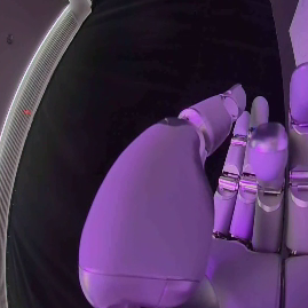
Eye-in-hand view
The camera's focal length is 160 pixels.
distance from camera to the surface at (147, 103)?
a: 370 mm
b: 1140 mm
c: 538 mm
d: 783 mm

d: 783 mm

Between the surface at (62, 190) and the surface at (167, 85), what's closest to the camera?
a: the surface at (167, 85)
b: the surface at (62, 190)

a: the surface at (167, 85)

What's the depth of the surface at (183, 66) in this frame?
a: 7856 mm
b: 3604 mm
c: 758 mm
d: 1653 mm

c: 758 mm

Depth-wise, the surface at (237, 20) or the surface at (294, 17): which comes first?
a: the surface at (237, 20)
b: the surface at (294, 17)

b: the surface at (294, 17)

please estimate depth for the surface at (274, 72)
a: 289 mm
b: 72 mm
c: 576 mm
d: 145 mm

c: 576 mm

